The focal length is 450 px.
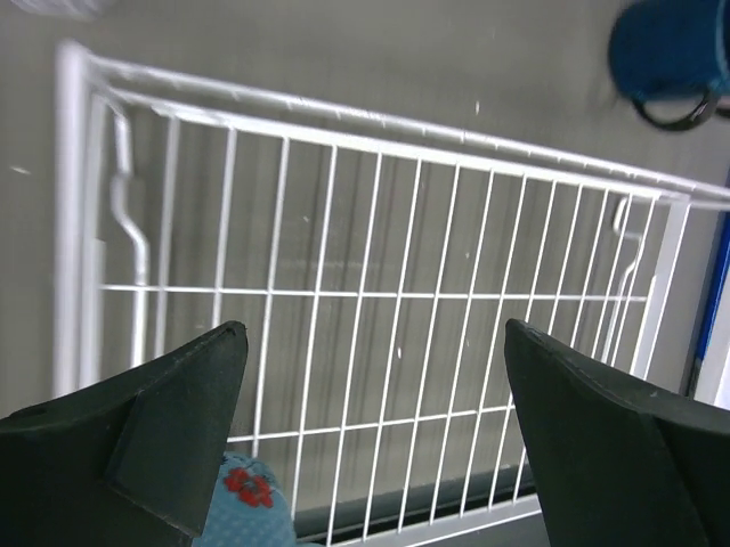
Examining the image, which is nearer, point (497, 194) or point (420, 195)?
point (420, 195)

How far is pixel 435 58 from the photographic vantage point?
296mm

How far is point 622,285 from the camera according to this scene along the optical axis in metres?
0.420

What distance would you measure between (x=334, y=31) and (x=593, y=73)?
0.222m

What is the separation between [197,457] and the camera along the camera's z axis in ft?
0.362

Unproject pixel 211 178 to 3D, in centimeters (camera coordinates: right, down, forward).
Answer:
(-9.1, -5.5, 25.3)

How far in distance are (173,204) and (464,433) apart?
285 mm

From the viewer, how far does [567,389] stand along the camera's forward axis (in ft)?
0.323

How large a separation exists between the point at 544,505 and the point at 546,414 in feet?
0.079

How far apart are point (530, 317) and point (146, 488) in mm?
341

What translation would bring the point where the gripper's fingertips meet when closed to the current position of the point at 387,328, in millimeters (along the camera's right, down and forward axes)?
(11, 20, 172)

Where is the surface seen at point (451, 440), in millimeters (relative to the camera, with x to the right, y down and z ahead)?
(66, 138, 368)

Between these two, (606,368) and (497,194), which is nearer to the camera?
(606,368)

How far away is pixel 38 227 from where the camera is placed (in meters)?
0.224

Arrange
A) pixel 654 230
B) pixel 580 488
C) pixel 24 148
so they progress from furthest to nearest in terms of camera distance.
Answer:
1. pixel 654 230
2. pixel 24 148
3. pixel 580 488

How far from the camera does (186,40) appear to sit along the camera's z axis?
0.235 m

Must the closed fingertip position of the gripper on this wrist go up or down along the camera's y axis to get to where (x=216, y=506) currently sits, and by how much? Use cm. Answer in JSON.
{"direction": "down", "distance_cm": 8.7}

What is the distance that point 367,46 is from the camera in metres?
0.276

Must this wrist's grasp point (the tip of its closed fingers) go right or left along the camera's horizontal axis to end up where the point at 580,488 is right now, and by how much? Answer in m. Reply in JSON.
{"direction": "right", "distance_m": 0.043}

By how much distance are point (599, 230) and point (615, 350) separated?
0.127 metres

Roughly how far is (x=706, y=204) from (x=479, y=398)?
31.8 cm

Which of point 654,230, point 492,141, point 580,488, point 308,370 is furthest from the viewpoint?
point 654,230

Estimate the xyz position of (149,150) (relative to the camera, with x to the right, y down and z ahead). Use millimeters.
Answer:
(-119, -66, 238)

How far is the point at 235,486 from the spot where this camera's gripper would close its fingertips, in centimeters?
12.4

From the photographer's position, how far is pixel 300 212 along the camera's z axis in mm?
279

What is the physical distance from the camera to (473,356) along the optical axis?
360 mm

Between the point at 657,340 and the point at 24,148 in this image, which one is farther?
the point at 657,340
